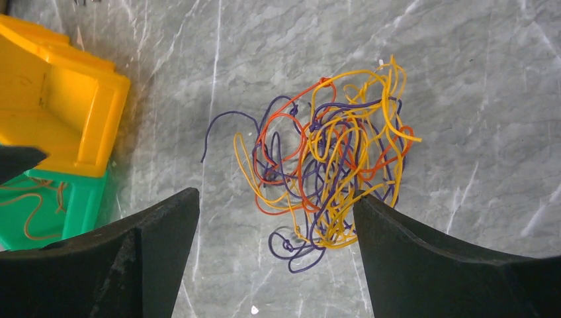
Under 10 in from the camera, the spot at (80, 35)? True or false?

False.

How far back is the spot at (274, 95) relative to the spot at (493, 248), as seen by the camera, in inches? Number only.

2.1

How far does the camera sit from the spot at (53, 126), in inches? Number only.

15.1

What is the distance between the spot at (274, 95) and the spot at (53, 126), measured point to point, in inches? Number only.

12.9

